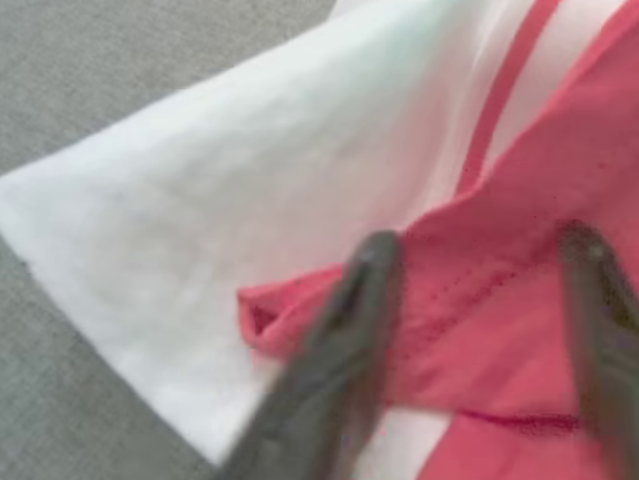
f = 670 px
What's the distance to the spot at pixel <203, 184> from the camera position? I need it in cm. Around 12.4 cm.
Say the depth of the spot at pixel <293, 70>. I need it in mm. Close to 123 mm.
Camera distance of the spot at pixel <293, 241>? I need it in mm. Its depth is about 125 mm.
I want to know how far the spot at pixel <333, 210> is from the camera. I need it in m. Close to 0.125 m.
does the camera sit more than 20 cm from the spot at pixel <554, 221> no
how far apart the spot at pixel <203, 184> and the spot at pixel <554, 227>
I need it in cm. The distance is about 6.1 cm.
